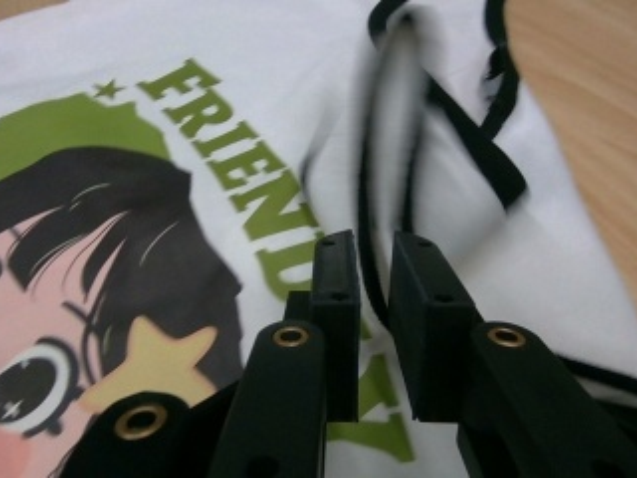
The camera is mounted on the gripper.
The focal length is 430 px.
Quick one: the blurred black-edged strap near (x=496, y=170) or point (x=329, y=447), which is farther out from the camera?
blurred black-edged strap near (x=496, y=170)
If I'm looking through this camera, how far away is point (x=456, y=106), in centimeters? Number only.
17.6
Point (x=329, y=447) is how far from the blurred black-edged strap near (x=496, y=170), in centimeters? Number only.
11.1
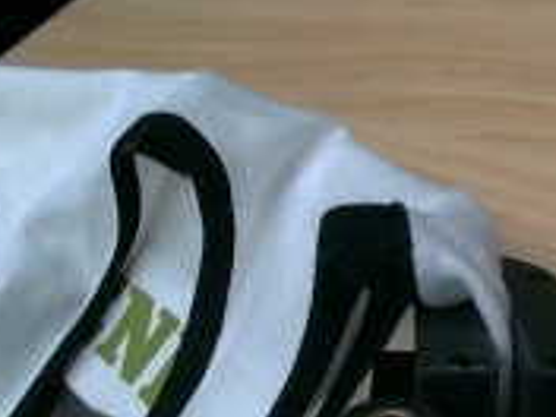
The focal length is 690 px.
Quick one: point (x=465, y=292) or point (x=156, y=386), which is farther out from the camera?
point (x=156, y=386)
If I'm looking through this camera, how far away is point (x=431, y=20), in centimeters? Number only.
30.3
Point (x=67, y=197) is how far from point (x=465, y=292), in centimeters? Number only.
18.6
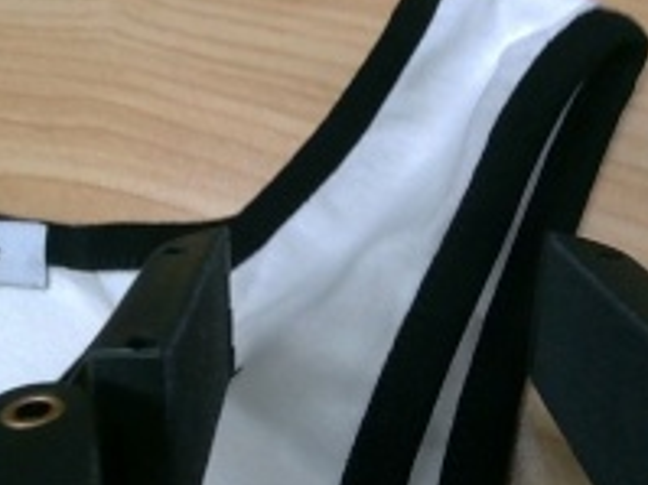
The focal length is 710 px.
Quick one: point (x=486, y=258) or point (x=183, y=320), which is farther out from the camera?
point (x=486, y=258)
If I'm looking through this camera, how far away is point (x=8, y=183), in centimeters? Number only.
17.2
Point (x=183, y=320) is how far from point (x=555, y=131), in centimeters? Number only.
8.7
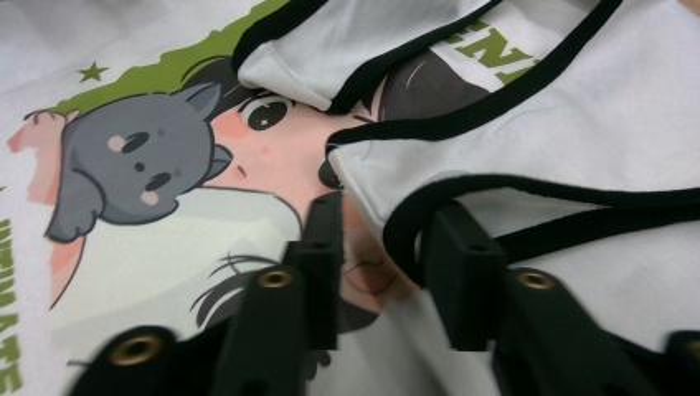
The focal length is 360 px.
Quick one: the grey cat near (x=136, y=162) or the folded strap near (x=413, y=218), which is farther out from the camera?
grey cat
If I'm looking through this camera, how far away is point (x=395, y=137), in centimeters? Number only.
10.8
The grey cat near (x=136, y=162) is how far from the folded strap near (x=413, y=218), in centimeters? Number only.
11.5
